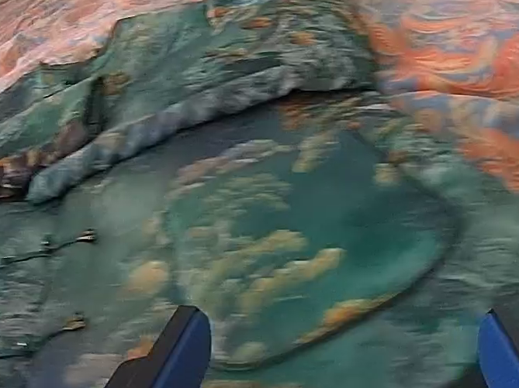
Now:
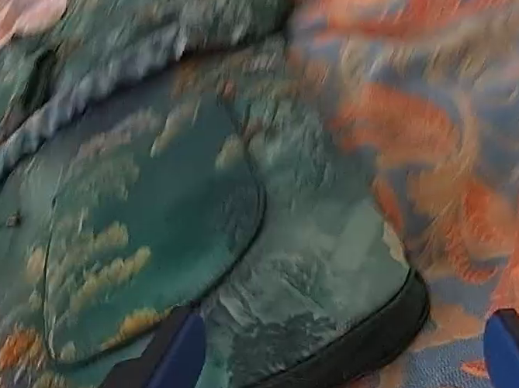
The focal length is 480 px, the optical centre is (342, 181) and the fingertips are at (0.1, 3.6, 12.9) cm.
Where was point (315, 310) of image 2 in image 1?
out of view
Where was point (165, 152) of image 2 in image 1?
[314, 171]
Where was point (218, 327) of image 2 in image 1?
[464, 296]
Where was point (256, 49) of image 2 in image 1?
[361, 96]
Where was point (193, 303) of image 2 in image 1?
[409, 288]
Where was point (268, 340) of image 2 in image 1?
out of view
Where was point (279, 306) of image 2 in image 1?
[518, 271]
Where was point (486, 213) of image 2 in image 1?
out of view
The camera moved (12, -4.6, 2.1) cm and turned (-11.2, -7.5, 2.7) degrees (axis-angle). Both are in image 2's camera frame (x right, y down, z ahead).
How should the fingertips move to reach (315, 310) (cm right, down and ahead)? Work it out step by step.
Match in image 1: out of view, so can't triangulate
Depth: about 16.4 cm
Right of the camera = (x - centre x) * depth / focal length = (315 - 342) * 16.4 / 480 = -0.9 cm
Down from the camera = (y - centre y) * depth / focal length = (310 - 181) * 16.4 / 480 = 4.4 cm
From the fingertips = (right, down, depth) - fingertips = (-0.9, 4.4, 16.4) - (0.1, 3.6, 12.9) = (-1.0, 0.8, 3.5) cm
Would the fingertips close on that exact spot? no
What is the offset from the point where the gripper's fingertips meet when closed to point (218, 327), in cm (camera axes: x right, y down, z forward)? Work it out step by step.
Match in image 1: (464, 296)
Lens distortion: noticeable, but triangulation still works here
Corrected for the turn = (464, 296) rotated by (11.2, 7.5, -2.7) degrees = (533, 195)
Parallax in x = 533 - 218 = 315 px
Pixels from centre = 533 - 342 = 191 px
Depth = (focal length * move right - pixels from centre * move ahead) / parallax = (480 * 12 - 191 * 2.1) / 315 = (5760 - 401.1) / 315 = 5358.9 / 315 = 17.0 cm
Right of the camera: about -4.7 cm
Down from the camera: about 5.5 cm
From the fingertips = (right, down, depth) - fingertips = (-4.7, 5.5, 17.0) - (0.1, 3.6, 12.9) = (-4.8, 1.9, 4.1) cm
Would the fingertips close on that exact spot? no
